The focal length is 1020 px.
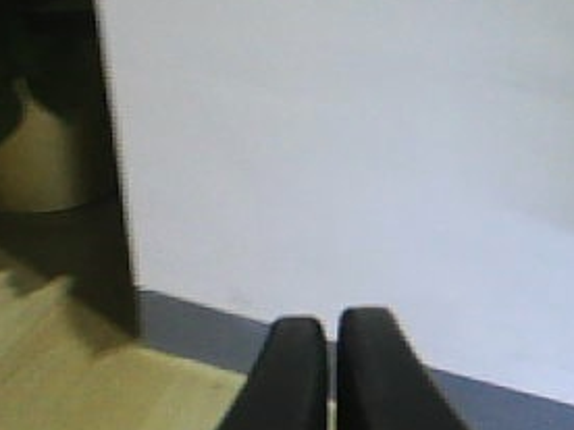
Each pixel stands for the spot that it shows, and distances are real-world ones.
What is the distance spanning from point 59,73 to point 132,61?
0.350m

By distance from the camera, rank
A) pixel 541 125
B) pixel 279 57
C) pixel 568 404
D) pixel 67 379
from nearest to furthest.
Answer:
pixel 541 125 → pixel 279 57 → pixel 568 404 → pixel 67 379

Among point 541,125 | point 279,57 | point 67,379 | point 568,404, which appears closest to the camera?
point 541,125

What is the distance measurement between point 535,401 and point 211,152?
509mm

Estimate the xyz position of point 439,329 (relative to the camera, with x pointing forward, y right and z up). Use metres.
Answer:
(1.292, 0.191, -0.142)

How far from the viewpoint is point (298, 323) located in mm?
113

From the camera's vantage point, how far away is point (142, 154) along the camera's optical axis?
134.9 centimetres

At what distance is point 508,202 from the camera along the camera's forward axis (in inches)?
45.17

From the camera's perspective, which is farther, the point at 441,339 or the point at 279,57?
the point at 441,339

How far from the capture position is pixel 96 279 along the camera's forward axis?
1.690 metres

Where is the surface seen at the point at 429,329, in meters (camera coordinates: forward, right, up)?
(1.298, 0.179, -0.143)

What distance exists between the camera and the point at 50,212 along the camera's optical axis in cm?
184.7

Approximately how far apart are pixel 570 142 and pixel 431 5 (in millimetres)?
207

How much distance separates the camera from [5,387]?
150.5 cm

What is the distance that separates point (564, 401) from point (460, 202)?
297 mm

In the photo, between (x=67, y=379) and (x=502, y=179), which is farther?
(x=67, y=379)

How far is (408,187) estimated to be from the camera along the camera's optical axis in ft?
3.911

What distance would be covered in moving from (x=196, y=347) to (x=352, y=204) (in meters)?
0.402

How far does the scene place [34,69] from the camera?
1564mm

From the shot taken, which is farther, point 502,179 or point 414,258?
point 414,258

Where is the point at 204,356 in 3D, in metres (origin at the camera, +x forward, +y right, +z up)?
(1.515, -0.117, -0.203)

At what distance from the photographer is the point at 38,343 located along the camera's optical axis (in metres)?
1.574

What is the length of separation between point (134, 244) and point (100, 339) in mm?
205
